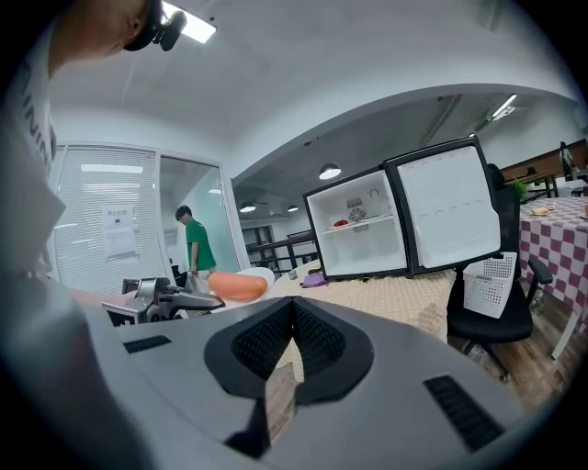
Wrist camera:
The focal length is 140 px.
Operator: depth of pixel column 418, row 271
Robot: ~39 cm
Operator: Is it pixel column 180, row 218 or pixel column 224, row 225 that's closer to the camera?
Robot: Pixel column 180, row 218
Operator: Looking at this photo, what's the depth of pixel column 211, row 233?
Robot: ~173 cm
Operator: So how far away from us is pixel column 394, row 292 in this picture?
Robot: ~40 cm
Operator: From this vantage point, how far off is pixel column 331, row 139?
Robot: ~242 cm
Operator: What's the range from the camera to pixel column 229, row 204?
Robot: ~176 cm
